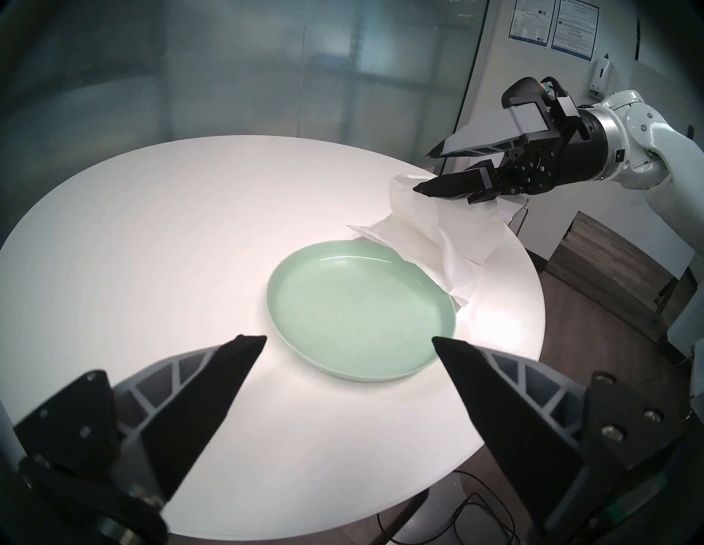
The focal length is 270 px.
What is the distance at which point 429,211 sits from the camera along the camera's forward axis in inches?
10.41

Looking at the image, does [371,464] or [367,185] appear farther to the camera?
[367,185]

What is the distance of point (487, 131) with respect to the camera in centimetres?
17.3

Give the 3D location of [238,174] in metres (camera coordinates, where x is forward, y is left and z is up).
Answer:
(0.520, 0.227, 0.202)

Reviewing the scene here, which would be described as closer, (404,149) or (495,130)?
(495,130)

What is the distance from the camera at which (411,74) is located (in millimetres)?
1276

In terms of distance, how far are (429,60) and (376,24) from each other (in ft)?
1.661

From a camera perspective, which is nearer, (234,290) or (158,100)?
(234,290)

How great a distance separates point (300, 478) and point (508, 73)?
237.5 cm

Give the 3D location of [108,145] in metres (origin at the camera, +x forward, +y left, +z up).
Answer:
(0.630, 0.704, 0.373)

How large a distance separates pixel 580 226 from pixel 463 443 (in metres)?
2.652

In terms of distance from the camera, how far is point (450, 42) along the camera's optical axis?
4.405ft

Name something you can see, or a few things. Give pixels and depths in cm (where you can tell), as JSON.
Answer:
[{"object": "white napkin", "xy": [456, 243]}, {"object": "mint-green plate", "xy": [357, 308], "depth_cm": 27.0}]

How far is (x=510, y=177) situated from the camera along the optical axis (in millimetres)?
240

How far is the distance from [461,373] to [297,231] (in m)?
0.326

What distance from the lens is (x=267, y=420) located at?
178 mm

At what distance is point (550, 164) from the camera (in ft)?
0.667

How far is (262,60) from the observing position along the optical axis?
77.1 cm
